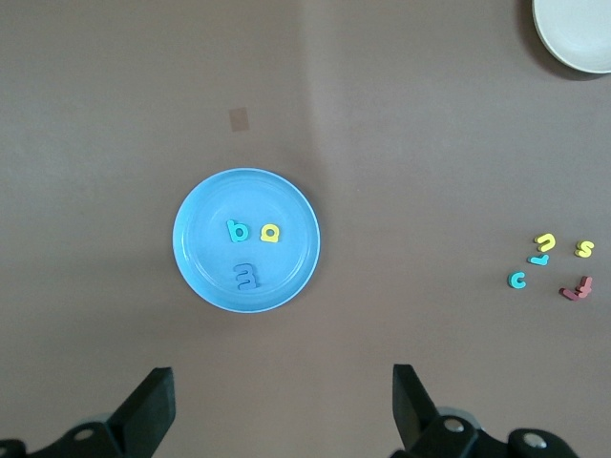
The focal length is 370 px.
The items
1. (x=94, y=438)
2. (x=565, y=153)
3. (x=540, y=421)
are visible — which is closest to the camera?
(x=94, y=438)

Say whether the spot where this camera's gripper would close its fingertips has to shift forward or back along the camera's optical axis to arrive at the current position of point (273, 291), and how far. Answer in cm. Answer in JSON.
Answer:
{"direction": "forward", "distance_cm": 35.8}

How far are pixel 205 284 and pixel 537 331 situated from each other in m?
0.50

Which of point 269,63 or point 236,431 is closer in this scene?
point 269,63

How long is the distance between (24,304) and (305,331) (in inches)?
15.79

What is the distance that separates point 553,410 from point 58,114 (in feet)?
2.78

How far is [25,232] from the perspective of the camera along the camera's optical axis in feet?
1.66

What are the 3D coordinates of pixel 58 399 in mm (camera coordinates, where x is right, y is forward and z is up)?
(-368, 540, -245)

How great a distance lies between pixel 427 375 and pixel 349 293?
0.18m

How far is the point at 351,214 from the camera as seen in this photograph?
52.4cm

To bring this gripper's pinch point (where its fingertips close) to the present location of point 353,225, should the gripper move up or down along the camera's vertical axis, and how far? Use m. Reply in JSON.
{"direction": "up", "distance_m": 0.073}

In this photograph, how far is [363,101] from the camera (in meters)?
0.50

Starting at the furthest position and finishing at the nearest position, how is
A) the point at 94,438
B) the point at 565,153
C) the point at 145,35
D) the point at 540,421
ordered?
1. the point at 540,421
2. the point at 565,153
3. the point at 145,35
4. the point at 94,438

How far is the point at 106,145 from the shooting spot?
49.7 cm

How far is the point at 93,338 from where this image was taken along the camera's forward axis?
0.53 m

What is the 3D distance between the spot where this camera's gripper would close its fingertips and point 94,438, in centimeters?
8.0

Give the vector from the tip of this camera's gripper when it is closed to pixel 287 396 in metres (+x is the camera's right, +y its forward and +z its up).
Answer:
(-0.021, 0.391, -0.184)

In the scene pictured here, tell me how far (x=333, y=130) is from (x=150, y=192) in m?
0.27

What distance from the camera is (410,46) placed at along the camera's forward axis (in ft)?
1.63

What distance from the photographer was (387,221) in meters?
0.53

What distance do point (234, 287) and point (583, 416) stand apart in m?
0.58

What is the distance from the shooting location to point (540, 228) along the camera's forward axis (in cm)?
53.9

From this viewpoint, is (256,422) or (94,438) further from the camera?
(256,422)

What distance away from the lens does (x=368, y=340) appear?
21.65 inches

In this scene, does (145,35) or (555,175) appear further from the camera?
(555,175)

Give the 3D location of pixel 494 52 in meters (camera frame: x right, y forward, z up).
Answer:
(0.254, 0.502, 0.247)

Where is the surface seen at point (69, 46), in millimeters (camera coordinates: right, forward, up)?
(-312, 478, 244)
